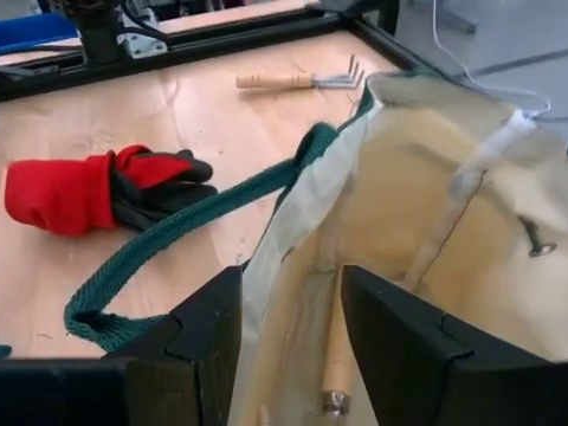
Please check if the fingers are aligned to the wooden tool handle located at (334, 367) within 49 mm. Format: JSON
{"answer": false}
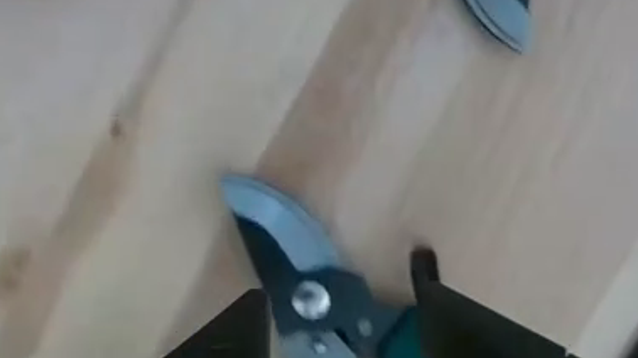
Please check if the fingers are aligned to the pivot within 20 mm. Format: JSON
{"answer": false}
